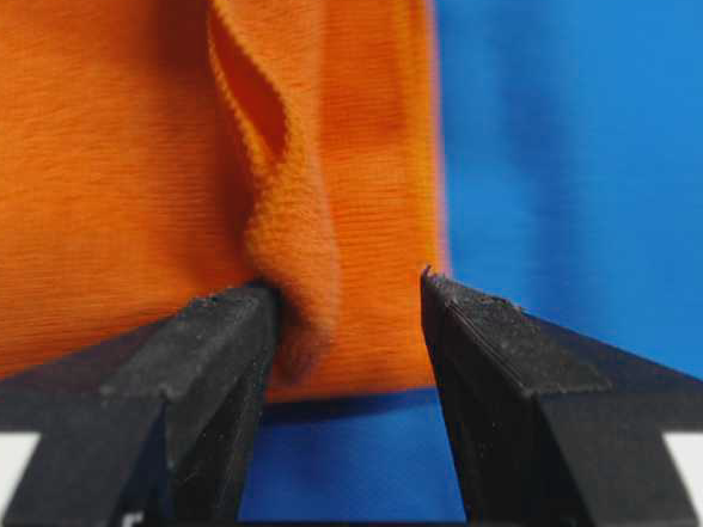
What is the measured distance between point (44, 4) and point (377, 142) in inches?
3.83

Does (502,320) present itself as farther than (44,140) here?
No

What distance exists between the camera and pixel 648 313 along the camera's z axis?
195mm

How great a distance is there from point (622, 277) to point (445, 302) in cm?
8.8

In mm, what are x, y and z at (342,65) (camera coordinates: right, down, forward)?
(-2, -48, 183)

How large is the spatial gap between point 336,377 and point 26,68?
0.112m

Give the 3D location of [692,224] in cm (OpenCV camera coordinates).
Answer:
(9.1, -1.0, 20.3)

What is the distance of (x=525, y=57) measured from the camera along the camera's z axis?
21.8cm

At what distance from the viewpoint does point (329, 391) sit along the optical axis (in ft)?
0.583

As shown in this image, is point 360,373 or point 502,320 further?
point 360,373

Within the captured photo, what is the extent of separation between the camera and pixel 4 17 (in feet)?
0.642

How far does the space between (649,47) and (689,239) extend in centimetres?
6.0

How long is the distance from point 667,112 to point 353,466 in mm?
132

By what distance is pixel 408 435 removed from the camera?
181 millimetres

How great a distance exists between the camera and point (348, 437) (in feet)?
0.590

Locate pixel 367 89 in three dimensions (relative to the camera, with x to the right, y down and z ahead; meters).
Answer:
(0.004, -0.041, 0.177)

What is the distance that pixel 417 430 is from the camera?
0.594ft

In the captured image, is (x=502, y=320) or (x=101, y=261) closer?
(x=502, y=320)

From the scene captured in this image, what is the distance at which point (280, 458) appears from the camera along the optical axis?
7.01 inches

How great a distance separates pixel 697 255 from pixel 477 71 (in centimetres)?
7.7

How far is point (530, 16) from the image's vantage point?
0.729 ft
